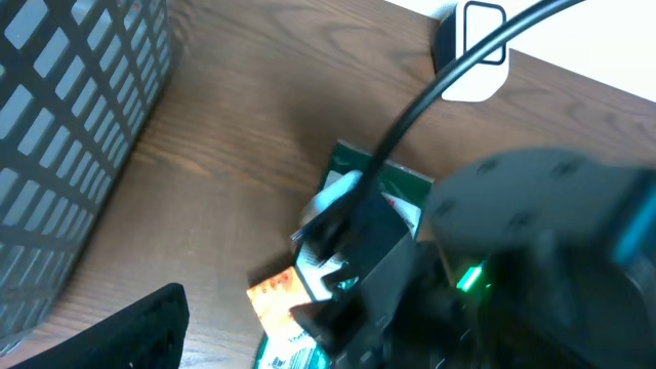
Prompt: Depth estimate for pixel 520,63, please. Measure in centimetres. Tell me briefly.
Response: The range from the camera to pixel 520,63 is 57.5 centimetres.

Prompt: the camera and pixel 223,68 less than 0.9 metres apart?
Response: Yep

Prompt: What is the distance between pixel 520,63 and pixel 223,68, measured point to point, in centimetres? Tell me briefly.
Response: Measured in 3D, the distance from pixel 520,63 to pixel 223,68 is 49.4 centimetres.

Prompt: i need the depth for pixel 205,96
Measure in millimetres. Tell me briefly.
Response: The distance between the lens and pixel 205,96 is 410 millimetres.

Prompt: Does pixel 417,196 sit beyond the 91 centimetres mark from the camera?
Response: Nope

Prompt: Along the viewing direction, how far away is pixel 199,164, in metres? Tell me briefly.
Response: Measured from the camera, pixel 199,164 is 0.385 metres away.

